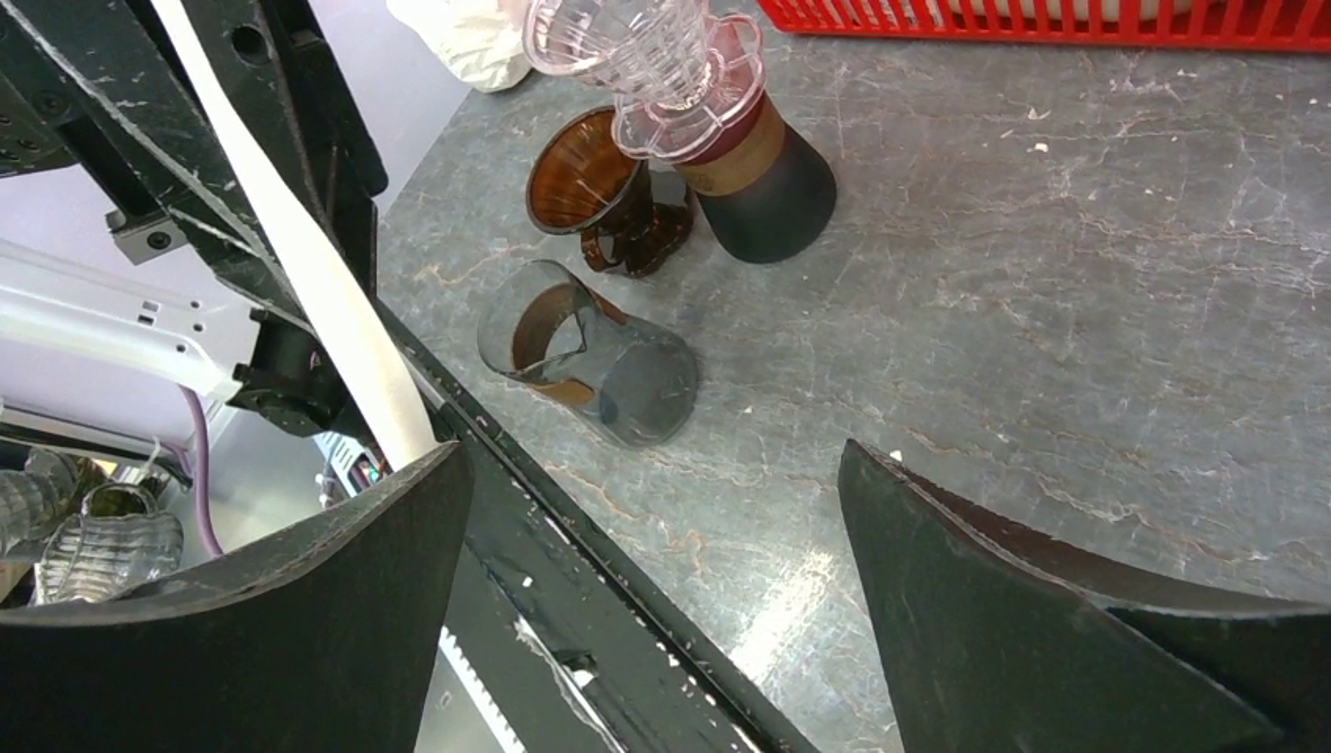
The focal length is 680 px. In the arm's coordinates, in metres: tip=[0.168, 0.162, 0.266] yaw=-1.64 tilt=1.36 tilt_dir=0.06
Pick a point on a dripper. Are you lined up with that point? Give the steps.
Dripper: at (644, 49)
Spot straight below the gripper: (910, 593)
Gap right in the picture: about -0.040 m
Gap up in the picture: about 0.218 m
Picture right, in the arm's axes = (cos(yaw), sin(yaw)) = (cos(-1.64), sin(-1.64)) = (-0.069, -0.998)
Picture up, in the arm's axes = (-sin(yaw), cos(yaw)) = (0.998, -0.069)
Move = gap right * picture right + gap up * picture up = -0.040 * (-0.069, -0.998) + 0.218 * (0.998, -0.069) = (0.220, 0.025) m
Target = tip + move = (0.168, 0.162) + (0.220, 0.025) = (0.388, 0.187) m
Distance to move = sqrt(0.220^2 + 0.025^2) = 0.221 m
Lined up (within 0.02 m)? 0.221 >= 0.02, so no
